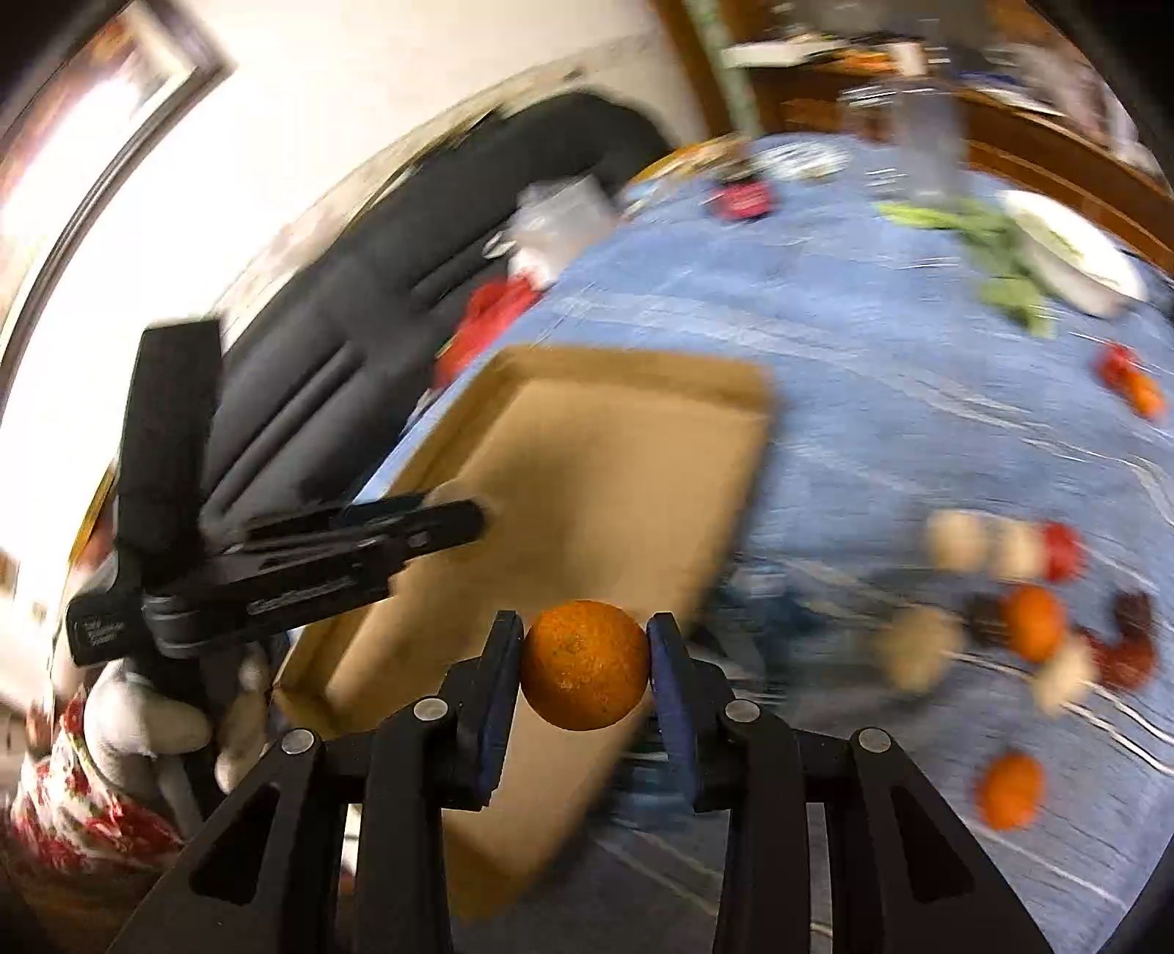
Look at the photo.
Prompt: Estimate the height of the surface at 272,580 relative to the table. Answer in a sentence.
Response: The surface at 272,580 is 5.9 in above the table.

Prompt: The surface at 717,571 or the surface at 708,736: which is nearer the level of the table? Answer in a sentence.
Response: The one that's lower is the surface at 717,571.

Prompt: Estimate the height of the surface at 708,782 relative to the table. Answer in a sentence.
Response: Measured up from the table, the surface at 708,782 is at 5.2 in.

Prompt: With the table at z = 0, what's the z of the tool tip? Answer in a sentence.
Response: To bring its tips level with the table, the hand must descend 3.5 in.

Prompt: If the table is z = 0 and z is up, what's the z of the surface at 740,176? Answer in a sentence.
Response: Measured up from the table, the surface at 740,176 is at 1.8 in.

